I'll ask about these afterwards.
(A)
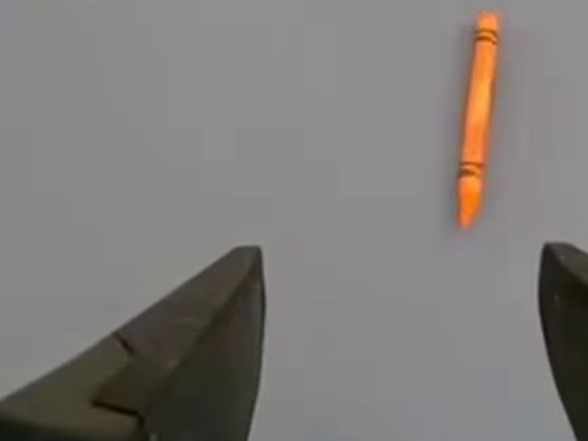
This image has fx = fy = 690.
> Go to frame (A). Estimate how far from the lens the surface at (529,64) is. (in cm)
28.4
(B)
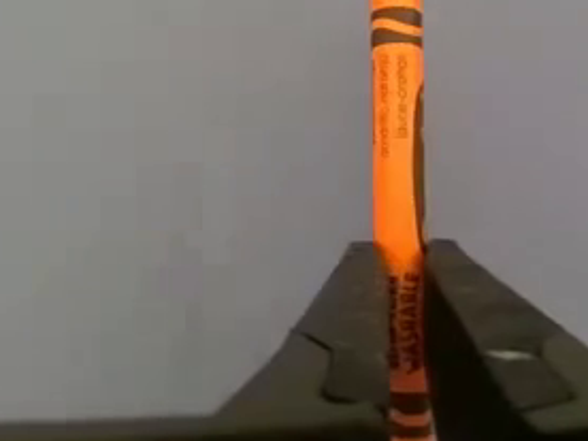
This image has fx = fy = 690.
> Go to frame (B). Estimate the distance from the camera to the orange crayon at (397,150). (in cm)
10.6
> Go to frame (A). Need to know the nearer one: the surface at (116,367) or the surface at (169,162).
surface at (116,367)
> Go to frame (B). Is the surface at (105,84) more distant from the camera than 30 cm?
No
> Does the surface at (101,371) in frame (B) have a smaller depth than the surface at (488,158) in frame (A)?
Yes
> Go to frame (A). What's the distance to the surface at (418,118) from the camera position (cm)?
27.3
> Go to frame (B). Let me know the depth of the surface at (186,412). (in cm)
13.4
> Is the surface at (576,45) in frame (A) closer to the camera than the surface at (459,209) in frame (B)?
No
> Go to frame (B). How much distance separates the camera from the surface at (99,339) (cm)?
13.6
